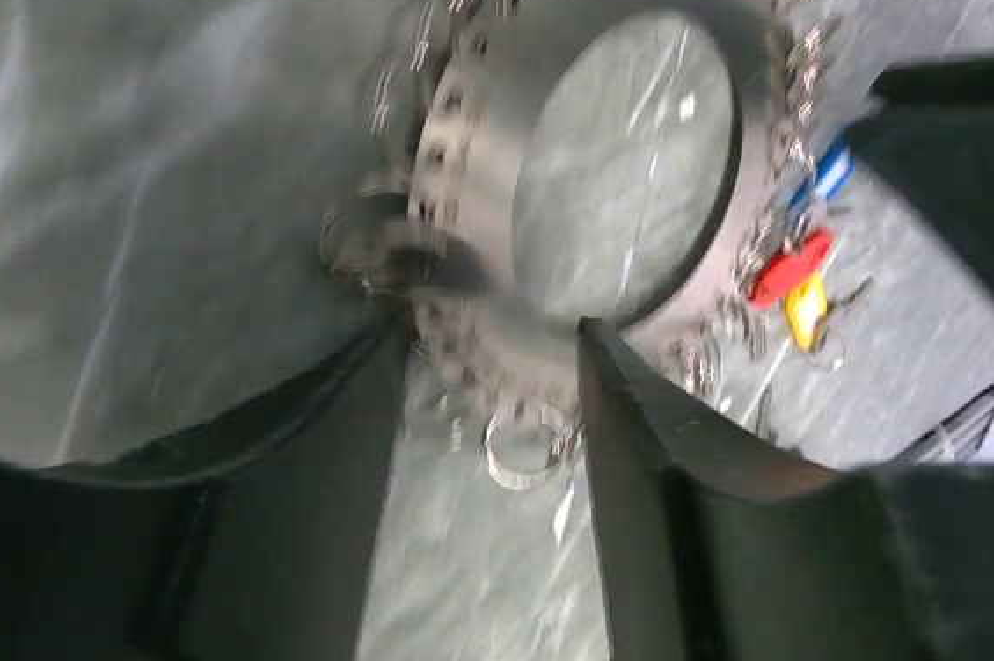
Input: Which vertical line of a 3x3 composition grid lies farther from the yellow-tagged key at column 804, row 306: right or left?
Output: left
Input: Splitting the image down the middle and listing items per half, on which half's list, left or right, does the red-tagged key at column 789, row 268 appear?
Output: right
